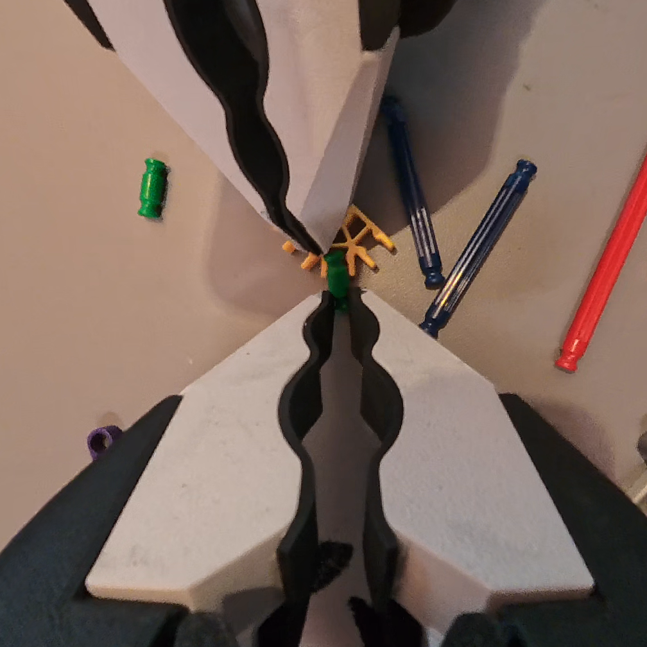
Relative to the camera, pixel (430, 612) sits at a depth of 0.068 meters.
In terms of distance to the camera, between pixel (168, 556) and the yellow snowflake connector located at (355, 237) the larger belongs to the yellow snowflake connector located at (355, 237).
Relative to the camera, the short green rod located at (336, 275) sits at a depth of 0.149 meters.
